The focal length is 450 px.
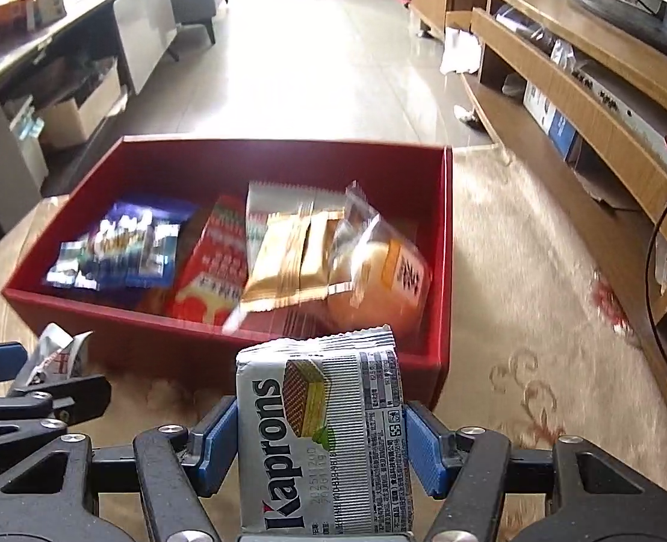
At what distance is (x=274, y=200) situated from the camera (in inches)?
11.81

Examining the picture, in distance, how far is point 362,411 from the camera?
0.127 meters

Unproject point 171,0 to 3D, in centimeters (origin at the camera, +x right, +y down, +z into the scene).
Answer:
(-58.2, -100.8, 135.9)

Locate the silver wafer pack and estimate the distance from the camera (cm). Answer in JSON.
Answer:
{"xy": [322, 441], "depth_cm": 12.3}

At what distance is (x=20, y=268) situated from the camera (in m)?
0.253

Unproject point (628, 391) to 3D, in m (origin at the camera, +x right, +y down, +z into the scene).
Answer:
(0.198, 0.076, 0.246)

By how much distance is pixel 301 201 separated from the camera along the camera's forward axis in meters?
0.299

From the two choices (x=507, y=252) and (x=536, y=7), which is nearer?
(x=507, y=252)

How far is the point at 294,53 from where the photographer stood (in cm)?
141.7

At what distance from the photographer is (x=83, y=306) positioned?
226 millimetres

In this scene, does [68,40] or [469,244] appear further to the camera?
[68,40]

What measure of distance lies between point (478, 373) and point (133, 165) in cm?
32.7

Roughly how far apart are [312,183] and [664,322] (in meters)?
0.448

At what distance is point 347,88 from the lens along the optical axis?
3.883 ft

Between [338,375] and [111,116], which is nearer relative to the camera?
[338,375]

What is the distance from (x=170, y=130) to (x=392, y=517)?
1128mm

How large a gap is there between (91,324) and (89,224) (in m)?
0.123

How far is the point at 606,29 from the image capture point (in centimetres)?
50.9
